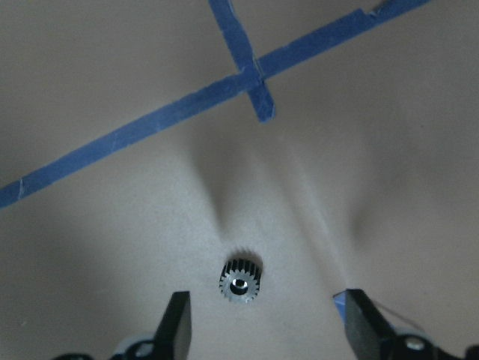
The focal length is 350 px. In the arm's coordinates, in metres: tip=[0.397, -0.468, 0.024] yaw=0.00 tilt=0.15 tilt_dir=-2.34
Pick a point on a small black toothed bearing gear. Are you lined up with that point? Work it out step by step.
Small black toothed bearing gear: pixel (240, 274)
Going straight down, the gripper lands at: (268, 272)
Gap right in the picture ≈ -0.014 m
Gap up in the picture ≈ 0.005 m
Picture right, in the arm's axes = (cos(yaw), sin(yaw)) = (cos(0.00), sin(0.00)) = (1.000, 0.000)
Picture up, in the arm's axes = (-sin(yaw), cos(yaw)) = (0.000, 1.000)
Move = gap right × picture right + gap up × picture up = -0.014 × (1.000, 0.000) + 0.005 × (0.000, 1.000) = (-0.014, 0.005) m
Goal = tip + move = (0.397, -0.468) + (-0.014, 0.005) = (0.383, -0.463) m
Distance to move = √((-0.014)² + 0.005²) = 0.015 m
Lined up (within 0.02 m)? 0.015 < 0.02, so yes
